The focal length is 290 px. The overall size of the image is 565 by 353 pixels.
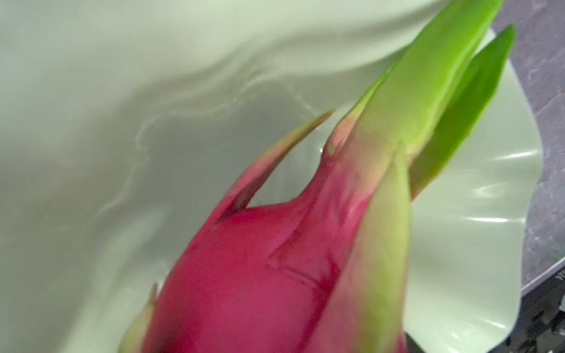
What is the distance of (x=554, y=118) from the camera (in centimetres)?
22.4

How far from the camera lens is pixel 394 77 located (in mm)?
97

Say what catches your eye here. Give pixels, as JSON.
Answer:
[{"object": "pale green wavy fruit bowl", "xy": [26, 113]}]

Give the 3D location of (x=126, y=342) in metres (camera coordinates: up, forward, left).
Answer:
(-0.039, 0.068, 0.039)

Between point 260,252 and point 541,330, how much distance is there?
33.1 cm

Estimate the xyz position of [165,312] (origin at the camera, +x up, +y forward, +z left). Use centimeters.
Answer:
(-3.2, 7.0, 3.0)

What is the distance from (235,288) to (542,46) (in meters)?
0.25

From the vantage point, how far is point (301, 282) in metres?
0.07

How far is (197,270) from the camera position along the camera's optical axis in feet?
0.24

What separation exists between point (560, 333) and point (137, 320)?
1.231 ft

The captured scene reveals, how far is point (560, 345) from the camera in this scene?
29.8 centimetres

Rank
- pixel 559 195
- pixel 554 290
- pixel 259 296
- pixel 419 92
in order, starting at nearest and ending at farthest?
pixel 259 296 → pixel 419 92 → pixel 559 195 → pixel 554 290

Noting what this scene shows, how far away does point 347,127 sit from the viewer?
95 millimetres

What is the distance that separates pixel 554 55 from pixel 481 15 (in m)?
0.16

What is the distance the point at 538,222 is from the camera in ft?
0.81

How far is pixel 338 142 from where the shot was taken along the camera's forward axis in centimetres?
9.2

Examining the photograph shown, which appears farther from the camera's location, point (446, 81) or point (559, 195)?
point (559, 195)

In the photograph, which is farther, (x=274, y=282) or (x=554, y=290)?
(x=554, y=290)
